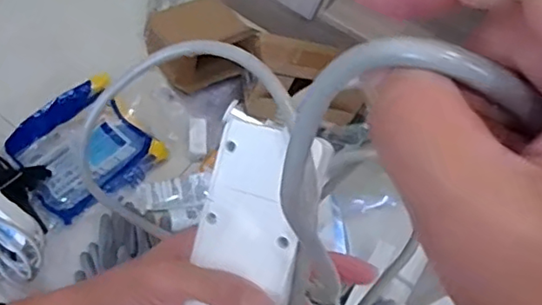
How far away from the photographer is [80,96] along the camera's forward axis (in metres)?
0.97

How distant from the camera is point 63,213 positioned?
91.4cm

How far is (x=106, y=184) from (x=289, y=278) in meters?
0.70

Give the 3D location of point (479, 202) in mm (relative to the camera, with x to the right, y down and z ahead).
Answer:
(40, 10, 133)

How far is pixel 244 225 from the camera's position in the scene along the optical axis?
1.020ft

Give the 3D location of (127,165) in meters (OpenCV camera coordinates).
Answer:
(-0.253, 0.023, 0.984)

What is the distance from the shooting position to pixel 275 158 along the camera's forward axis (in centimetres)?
30.3

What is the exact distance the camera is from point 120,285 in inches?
12.46

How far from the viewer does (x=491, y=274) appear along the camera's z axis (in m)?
0.13

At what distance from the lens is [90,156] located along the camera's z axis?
0.99m

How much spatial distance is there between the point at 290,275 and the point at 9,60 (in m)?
1.07

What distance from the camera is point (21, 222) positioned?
0.75 m

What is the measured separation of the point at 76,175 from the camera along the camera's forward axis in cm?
95.1

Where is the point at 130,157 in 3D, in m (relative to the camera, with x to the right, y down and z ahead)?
(-0.254, 0.009, 1.009)
